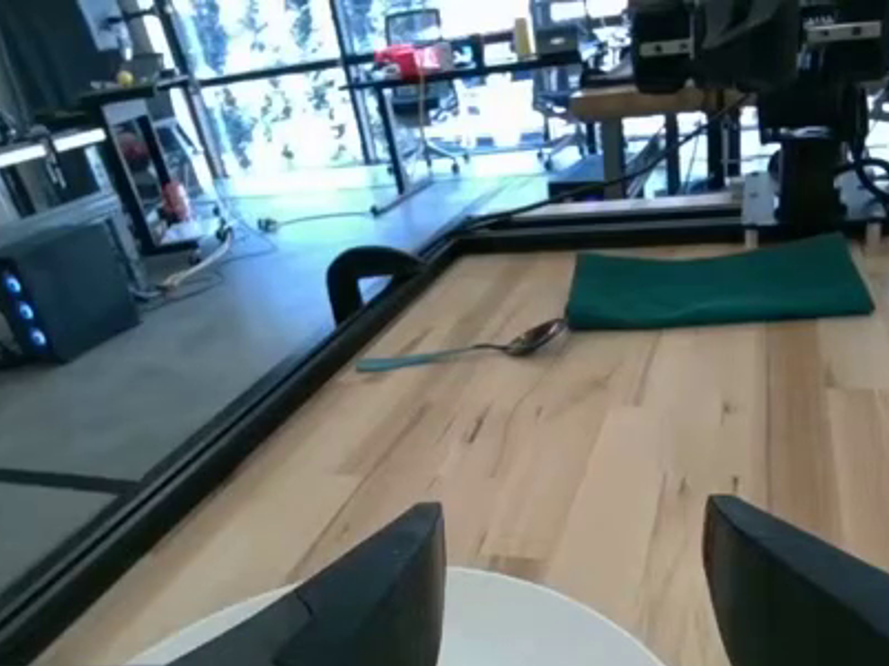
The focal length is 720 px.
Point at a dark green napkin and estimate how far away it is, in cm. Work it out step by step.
Position in the image: (795, 279)
Edge pixels: (572, 294), (859, 274)
Apparent span = √((859 - 572)² + (294 - 274)²) = 288 px
Real span ≈ 22.7 cm
Depth = focal length · real span / apparent span = 720 · 22.7 / 288 = 56.8 cm
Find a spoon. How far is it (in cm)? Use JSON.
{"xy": [545, 333], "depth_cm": 55.2}
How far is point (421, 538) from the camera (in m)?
0.090
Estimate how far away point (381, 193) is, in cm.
503.8
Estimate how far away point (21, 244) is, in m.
3.096
